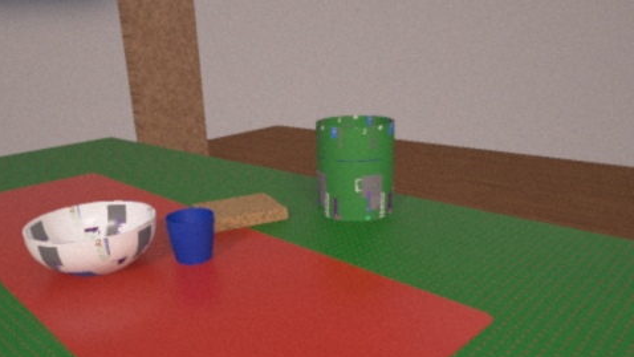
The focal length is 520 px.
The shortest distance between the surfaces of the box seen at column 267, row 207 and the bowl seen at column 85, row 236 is 63 millimeters.
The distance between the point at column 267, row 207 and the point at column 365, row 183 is 116 millimeters.
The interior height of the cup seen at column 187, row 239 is 36 millimeters.
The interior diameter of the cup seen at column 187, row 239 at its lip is 44 millimeters.
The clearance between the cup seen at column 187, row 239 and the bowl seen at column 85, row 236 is 11 millimeters.
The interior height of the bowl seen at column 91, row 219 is 39 millimeters.
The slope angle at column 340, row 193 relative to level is 90 deg.
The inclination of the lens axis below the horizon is 15 deg.
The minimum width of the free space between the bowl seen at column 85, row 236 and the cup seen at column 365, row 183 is 193 millimeters.
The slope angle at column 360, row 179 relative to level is 90 deg.
